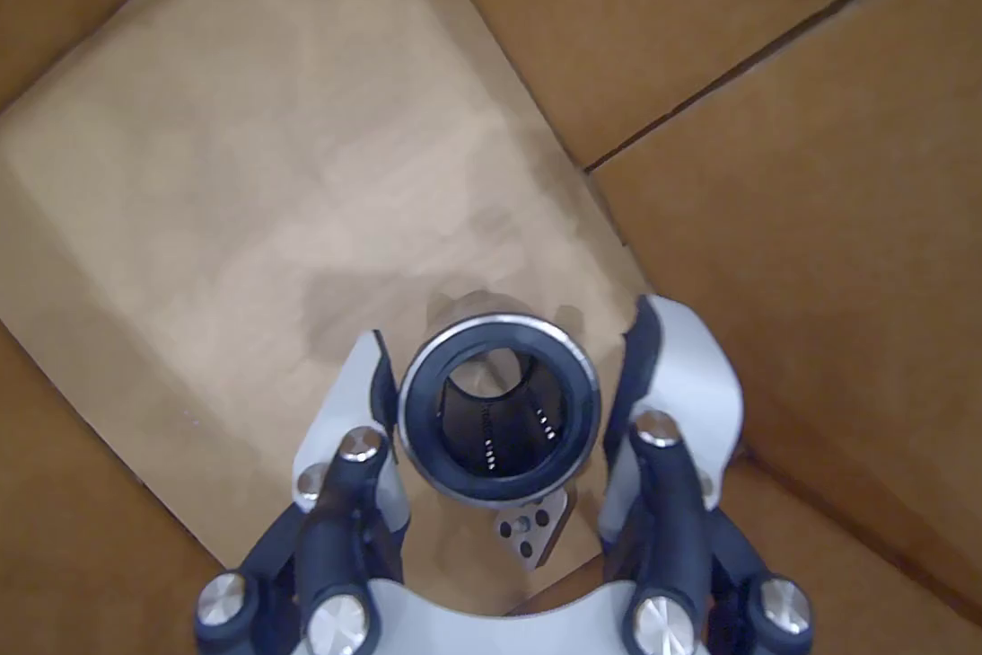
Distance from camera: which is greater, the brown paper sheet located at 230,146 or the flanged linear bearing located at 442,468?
The brown paper sheet
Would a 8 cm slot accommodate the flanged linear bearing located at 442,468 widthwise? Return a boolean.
True
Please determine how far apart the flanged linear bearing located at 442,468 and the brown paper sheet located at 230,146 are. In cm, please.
About 13.6 cm
